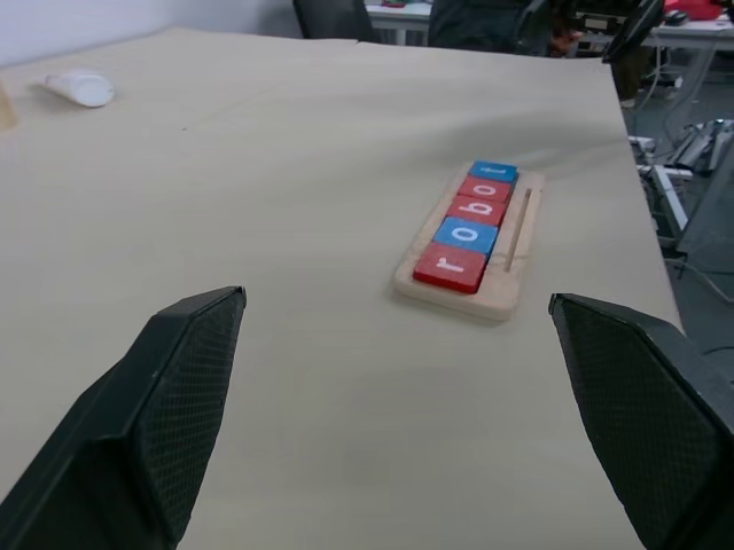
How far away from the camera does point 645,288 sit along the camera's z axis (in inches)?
8.93

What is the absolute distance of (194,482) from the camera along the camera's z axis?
0.073 meters

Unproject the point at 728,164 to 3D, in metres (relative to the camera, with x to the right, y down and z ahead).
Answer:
(1.008, -0.325, 1.236)

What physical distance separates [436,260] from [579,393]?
135 mm

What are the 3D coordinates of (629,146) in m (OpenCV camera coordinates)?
(0.220, -0.113, 0.374)

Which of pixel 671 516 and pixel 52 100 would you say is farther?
pixel 52 100

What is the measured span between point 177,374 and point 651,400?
72 millimetres

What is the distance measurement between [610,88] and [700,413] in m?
0.572

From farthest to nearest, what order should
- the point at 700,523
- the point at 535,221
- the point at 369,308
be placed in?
the point at 535,221, the point at 369,308, the point at 700,523

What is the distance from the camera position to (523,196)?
0.290 metres

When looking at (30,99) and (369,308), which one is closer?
(369,308)

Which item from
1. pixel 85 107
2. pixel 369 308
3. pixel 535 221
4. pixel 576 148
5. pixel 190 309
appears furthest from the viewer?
pixel 85 107

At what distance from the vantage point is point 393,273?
23.6 cm

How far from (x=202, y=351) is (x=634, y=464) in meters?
0.073

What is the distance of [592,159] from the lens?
0.353 metres

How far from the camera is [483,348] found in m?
0.192

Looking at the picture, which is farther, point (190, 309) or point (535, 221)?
point (535, 221)

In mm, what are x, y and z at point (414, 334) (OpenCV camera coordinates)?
(21, 24, 200)

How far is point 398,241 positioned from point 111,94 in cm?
39.1

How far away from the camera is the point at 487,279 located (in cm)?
21.7

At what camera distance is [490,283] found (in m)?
0.215

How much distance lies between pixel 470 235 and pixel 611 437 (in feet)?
0.565

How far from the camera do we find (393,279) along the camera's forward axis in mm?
231
